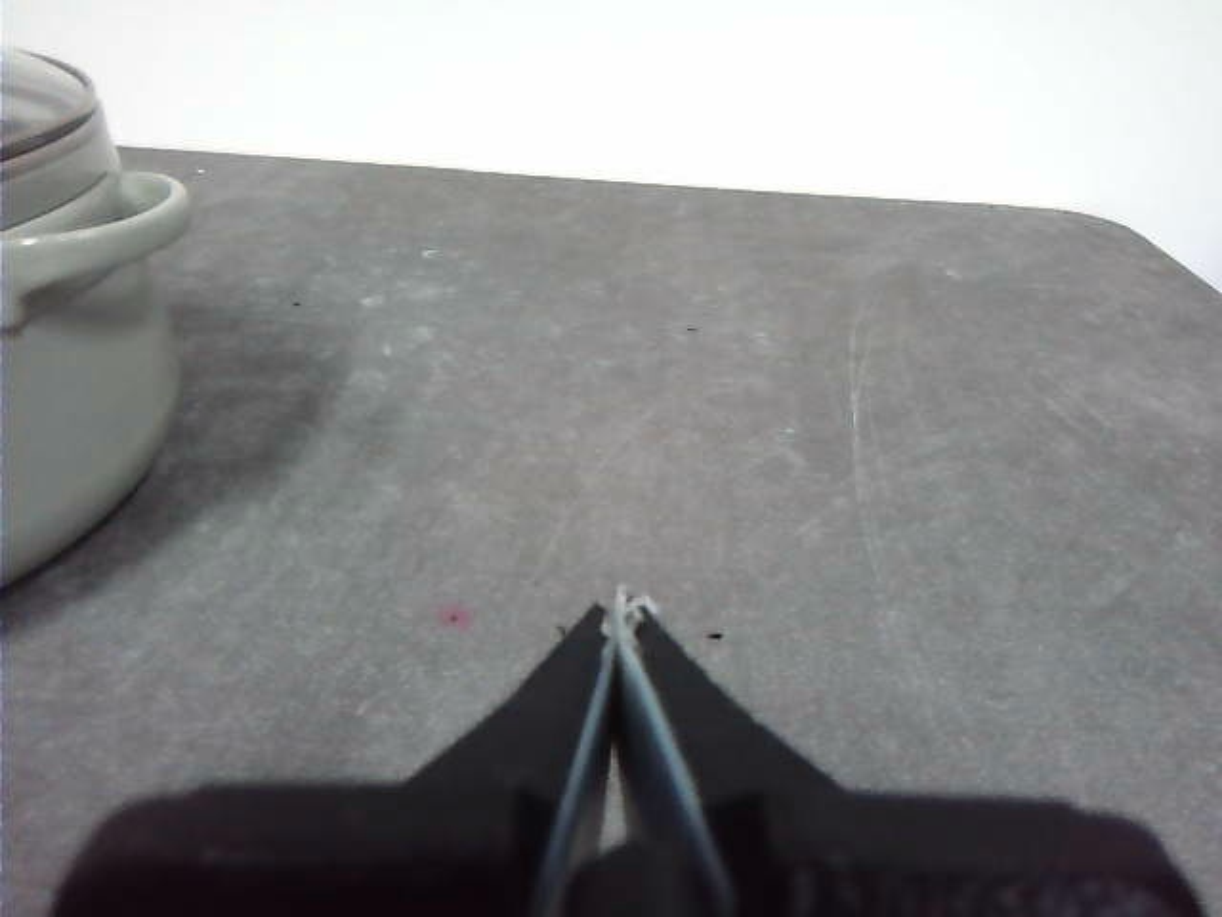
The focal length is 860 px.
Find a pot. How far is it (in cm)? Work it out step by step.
Location: (86, 344)
Edge pixels: (94, 94), (94, 522)
Size in the image = 522 - 94 = 428 px
Physical size: about 14.4 cm
Depth = focal length * physical size / size in the image = 860 * 14.4 / 428 = 28.9 cm
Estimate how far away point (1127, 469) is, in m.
0.40
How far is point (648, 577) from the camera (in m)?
0.32
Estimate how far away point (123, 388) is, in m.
0.29
